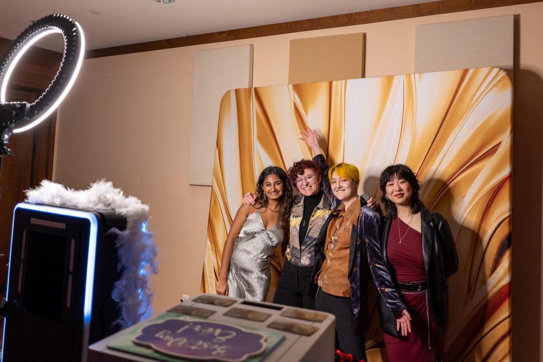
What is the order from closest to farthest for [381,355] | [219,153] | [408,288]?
[408,288], [381,355], [219,153]

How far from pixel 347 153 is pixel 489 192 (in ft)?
3.10

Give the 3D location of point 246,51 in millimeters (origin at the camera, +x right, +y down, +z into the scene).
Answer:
(-213, -1114, 3820)

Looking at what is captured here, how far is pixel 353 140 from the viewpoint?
312cm

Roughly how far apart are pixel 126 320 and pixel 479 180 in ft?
7.18

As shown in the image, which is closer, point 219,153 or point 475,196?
point 475,196

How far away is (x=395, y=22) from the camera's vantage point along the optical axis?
3.24 m

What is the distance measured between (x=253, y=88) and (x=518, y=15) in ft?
6.22

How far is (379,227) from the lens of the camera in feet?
8.32

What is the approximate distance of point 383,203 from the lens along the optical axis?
2695 millimetres

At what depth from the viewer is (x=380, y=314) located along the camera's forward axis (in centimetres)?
251

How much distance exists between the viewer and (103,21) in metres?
3.88

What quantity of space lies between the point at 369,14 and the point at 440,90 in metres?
0.90

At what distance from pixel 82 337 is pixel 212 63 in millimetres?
3115

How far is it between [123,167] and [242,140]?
1.68 metres

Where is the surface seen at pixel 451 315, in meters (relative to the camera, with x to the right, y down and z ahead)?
(1.10, 0.82, 2.71)

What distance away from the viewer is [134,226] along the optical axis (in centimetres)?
142

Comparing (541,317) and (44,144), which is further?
(44,144)

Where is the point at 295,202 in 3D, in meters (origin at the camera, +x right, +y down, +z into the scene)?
(0.17, 0.15, 3.04)

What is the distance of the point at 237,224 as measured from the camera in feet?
10.5

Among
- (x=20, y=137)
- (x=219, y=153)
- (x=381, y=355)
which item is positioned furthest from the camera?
(x=20, y=137)

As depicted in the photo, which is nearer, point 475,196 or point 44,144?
point 475,196

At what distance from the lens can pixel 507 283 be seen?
8.46 ft
